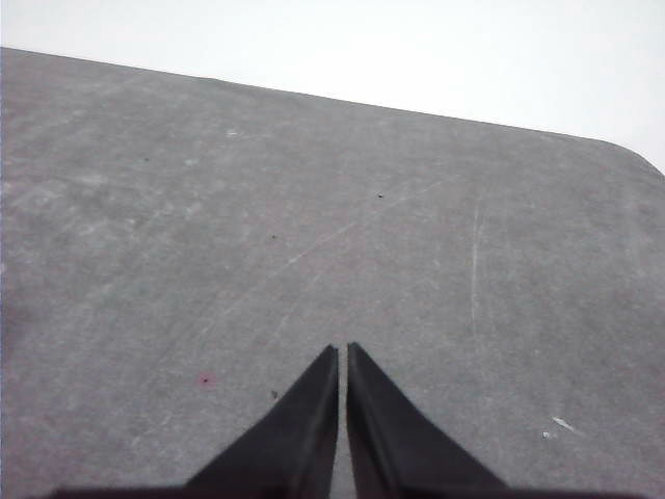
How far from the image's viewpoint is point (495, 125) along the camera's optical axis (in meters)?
0.691

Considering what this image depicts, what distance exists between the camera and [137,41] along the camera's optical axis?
0.667 m

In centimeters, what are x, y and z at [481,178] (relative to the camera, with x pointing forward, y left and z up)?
(52.3, -15.6, 7.8)

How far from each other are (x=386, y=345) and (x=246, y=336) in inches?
3.32

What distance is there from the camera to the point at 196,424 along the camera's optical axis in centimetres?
22.7

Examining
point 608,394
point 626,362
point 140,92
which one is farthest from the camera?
point 140,92

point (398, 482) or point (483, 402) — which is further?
point (483, 402)

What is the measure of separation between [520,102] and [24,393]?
66.7 centimetres

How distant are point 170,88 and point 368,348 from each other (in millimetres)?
502

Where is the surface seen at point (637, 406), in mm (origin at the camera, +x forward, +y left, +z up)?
(275, -173, -93)

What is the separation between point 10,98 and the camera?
52.8 cm

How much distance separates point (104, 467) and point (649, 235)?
49.1 centimetres

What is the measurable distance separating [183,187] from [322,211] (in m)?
0.124

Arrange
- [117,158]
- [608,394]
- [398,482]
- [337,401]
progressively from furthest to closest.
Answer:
[117,158], [608,394], [337,401], [398,482]

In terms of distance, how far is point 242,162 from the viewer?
474 millimetres

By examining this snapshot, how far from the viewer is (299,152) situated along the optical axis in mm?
516

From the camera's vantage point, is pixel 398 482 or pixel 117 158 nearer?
pixel 398 482

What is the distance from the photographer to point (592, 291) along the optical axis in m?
0.368

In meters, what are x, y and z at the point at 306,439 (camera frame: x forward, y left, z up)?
(0.079, 0.006, -0.032)

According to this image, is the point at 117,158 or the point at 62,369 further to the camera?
the point at 117,158

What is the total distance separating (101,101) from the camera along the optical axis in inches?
21.96

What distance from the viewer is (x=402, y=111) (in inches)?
27.08

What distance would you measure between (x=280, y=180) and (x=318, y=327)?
201mm
